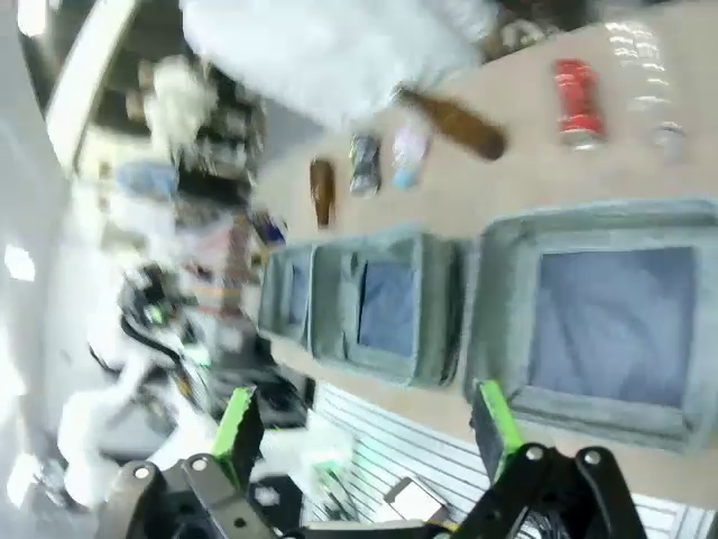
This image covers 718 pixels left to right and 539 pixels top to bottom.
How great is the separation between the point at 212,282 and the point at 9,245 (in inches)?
86.76

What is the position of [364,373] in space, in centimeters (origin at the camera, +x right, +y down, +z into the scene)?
(0.7, 14.8, 61.3)

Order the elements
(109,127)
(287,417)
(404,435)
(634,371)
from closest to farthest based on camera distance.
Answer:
(634,371) < (404,435) < (287,417) < (109,127)

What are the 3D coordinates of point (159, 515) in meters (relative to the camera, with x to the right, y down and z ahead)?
(-0.052, 0.062, 0.083)

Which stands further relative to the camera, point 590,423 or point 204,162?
point 204,162

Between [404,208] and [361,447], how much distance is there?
577 millimetres

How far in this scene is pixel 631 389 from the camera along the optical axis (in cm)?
34.3

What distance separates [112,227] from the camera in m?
4.405

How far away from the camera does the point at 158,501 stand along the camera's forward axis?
84 mm

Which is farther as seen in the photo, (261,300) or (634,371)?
(261,300)

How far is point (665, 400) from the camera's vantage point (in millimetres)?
308

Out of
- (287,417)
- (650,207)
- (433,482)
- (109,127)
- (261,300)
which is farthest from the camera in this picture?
(109,127)

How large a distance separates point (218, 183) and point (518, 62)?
3.718 metres

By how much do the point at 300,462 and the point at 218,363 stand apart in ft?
4.487

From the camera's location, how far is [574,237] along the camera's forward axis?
1.397 ft

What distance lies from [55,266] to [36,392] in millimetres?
1532

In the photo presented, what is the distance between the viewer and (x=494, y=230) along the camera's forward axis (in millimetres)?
456

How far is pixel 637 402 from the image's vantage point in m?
0.333

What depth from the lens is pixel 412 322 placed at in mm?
661

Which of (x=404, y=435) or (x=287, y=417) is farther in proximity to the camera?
(x=287, y=417)

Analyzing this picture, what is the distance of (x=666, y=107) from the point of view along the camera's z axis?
1.132ft

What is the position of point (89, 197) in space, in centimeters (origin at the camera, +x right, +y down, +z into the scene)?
(-339.0, -100.3, 424.2)

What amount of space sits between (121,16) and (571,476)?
5.615 m
